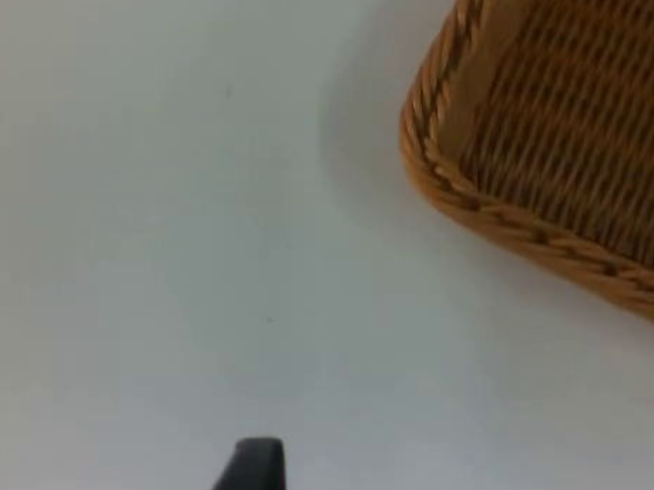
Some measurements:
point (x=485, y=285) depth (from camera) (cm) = 37.2
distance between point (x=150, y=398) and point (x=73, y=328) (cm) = 4.2
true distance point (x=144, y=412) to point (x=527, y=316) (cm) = 16.3
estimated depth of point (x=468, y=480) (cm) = 35.0
